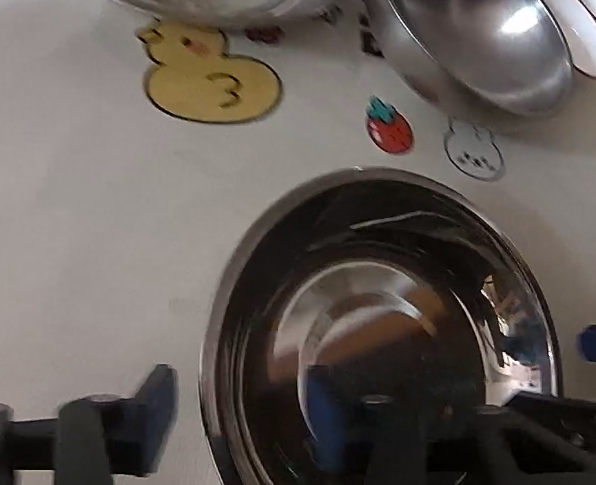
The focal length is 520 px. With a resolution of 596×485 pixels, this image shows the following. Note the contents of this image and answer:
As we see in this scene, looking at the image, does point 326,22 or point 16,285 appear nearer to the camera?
point 16,285

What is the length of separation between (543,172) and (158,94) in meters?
0.22

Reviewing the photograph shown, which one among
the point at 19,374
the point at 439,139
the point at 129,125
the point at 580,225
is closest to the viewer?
the point at 19,374

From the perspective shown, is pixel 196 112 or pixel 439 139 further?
pixel 439 139

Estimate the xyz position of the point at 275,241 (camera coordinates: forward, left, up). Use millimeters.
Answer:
(195, 9, 0)

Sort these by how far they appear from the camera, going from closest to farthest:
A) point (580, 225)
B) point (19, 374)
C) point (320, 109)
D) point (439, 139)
point (19, 374), point (320, 109), point (439, 139), point (580, 225)

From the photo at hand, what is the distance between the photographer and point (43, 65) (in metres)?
0.20

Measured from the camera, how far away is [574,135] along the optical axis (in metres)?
0.31

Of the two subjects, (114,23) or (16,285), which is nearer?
(16,285)

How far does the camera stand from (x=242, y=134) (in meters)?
0.22

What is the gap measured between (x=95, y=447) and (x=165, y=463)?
11.3 cm

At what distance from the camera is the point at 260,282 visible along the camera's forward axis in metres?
0.19

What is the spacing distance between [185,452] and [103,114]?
0.14 m

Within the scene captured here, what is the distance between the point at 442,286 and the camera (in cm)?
22.6

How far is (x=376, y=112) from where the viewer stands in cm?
25.2

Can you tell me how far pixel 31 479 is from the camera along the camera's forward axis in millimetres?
152

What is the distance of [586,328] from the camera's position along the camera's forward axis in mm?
260

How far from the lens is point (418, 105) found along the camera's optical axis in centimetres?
26.4

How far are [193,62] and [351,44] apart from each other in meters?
0.09

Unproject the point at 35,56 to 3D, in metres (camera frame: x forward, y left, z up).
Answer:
(0.197, 0.114, 0.084)

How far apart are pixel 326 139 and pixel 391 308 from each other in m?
0.08

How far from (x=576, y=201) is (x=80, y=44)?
294 mm

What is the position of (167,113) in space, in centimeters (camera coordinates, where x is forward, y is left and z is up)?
(21.3, 5.6, 5.6)
